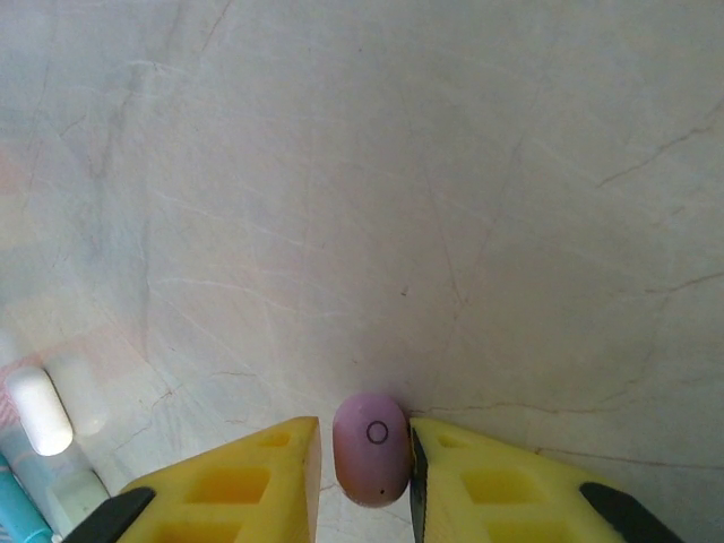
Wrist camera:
The pale purple earbud at (372, 447) is how far from the camera (inches)?
3.3 in
Can you tell how far the surface at (28, 294) is from the camera (inches)?
10.1 in
What's the as-the-crow-flies distance from the pale purple earbud at (372, 447) to the surface at (496, 84) (inches)?
2.6 in
whats closer to the camera the surface at (465, 197) or the surface at (19, 371)
The surface at (465, 197)
How much distance lies between the surface at (19, 371) and the surface at (588, 232), point to point (inches)?
13.3 in
Give the 3D distance separating the surface at (632, 481) and the surface at (465, 197). In inches, please.
2.0 in
Camera-to-surface at (632, 481) range (inches)?
2.6 in
